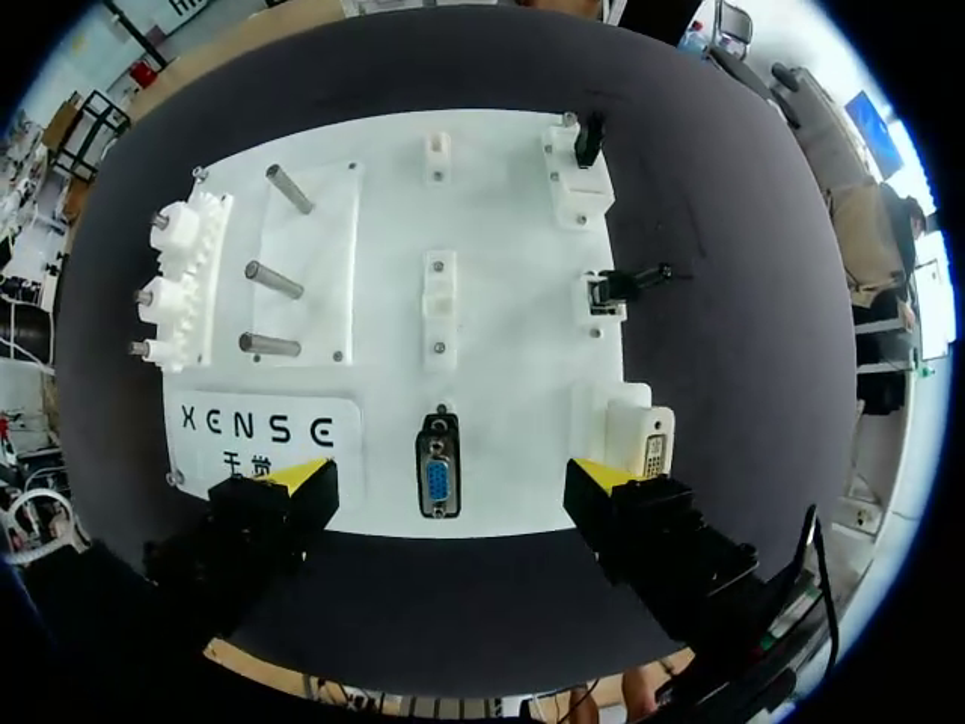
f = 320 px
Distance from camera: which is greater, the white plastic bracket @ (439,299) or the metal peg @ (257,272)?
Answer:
white plastic bracket
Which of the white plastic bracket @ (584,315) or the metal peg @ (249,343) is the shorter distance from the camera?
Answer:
metal peg
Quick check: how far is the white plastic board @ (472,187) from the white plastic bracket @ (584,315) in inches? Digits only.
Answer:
4
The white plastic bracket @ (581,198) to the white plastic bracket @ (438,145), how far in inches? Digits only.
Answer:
3
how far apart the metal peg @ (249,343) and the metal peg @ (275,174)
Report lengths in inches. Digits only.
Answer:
3
